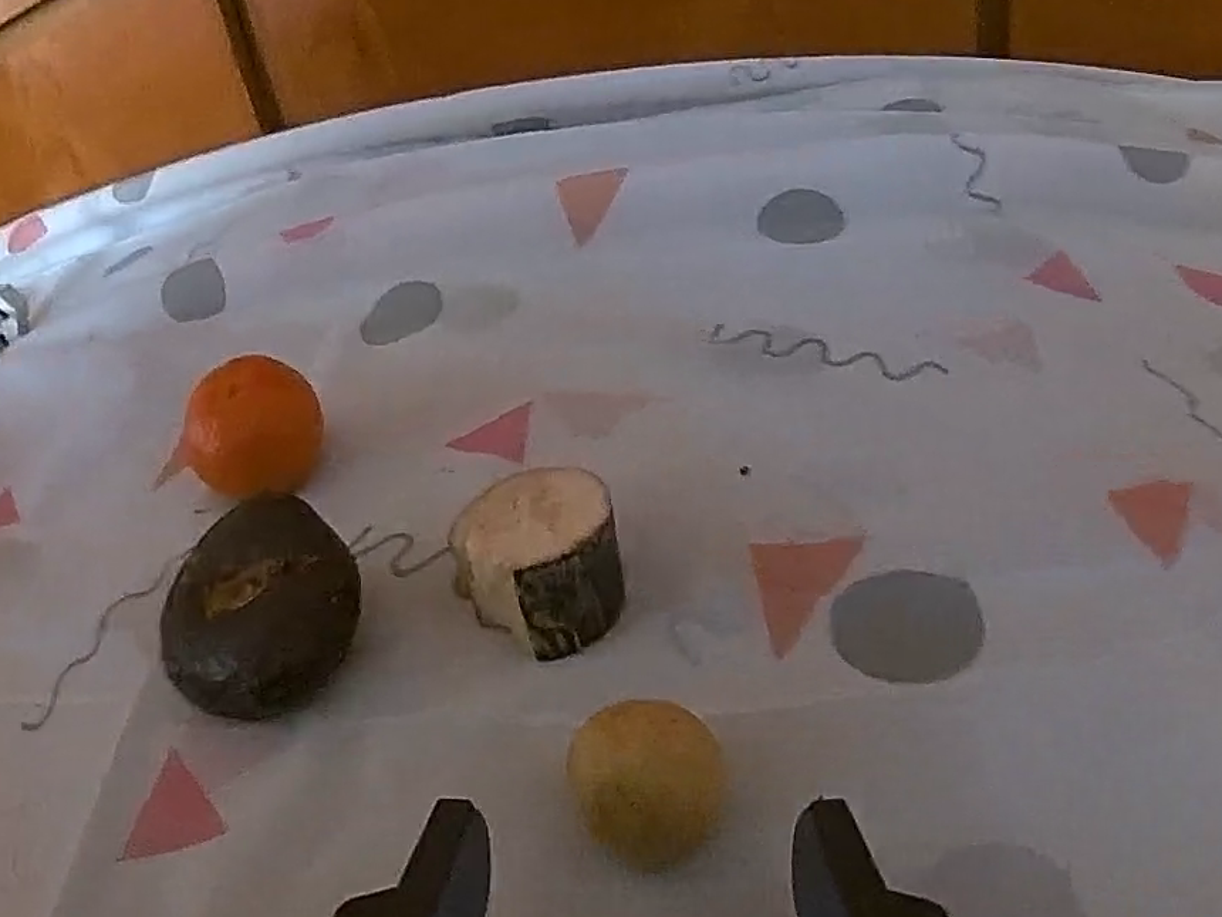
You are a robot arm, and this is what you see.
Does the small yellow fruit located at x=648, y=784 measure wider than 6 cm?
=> no
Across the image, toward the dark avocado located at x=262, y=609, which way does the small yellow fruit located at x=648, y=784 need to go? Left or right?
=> left
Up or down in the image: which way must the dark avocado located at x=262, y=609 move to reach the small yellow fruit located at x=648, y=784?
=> down
